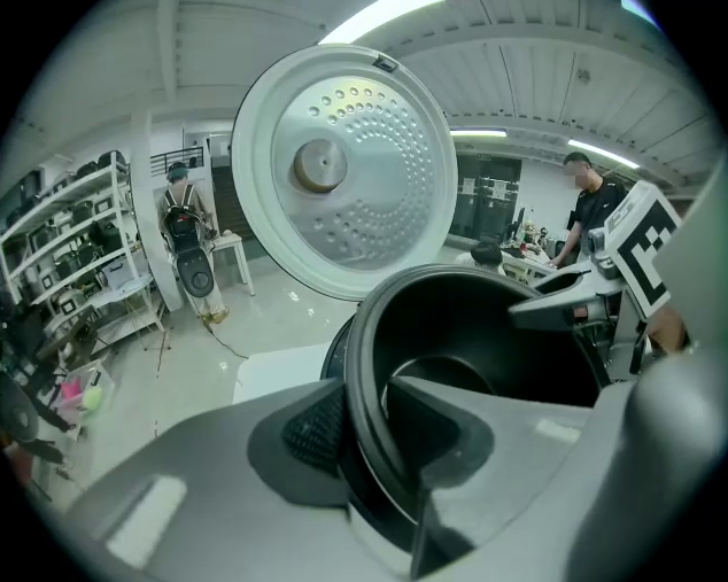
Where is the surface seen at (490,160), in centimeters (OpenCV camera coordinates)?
(319.9, -333.6, 316.8)

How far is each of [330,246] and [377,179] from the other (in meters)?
0.090

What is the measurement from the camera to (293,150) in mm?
106

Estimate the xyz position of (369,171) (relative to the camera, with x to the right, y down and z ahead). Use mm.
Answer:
(5, -122, 157)

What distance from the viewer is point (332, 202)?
0.473ft

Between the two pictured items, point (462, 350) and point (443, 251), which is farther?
point (443, 251)

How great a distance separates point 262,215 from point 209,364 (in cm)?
167.1

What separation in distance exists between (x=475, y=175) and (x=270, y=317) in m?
5.568

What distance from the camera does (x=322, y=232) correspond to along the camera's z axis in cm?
14.6

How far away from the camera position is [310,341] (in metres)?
1.427

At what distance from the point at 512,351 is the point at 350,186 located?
234 mm

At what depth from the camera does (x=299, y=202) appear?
0.412ft

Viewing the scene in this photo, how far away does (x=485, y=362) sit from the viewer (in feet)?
0.497

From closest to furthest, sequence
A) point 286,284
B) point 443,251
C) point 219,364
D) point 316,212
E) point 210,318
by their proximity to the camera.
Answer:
point 316,212, point 219,364, point 210,318, point 286,284, point 443,251

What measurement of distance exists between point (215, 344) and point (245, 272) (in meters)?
0.987

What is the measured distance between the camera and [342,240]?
0.527ft

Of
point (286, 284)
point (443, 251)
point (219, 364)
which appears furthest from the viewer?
point (443, 251)

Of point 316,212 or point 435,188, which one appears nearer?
point 316,212

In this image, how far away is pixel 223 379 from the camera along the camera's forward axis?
987mm

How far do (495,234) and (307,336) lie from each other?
5164 millimetres

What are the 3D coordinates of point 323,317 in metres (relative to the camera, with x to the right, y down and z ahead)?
(-0.417, 0.271, 1.730)

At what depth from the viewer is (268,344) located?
1.349 meters

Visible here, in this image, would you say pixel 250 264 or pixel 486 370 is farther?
pixel 250 264
